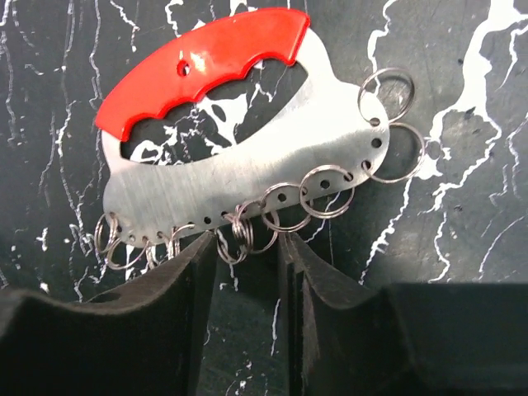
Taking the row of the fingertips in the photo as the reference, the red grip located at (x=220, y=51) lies above it.
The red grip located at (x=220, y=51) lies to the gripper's left.
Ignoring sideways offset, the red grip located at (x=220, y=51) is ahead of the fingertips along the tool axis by 6 cm.
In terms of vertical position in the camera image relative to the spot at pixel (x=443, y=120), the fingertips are further down.
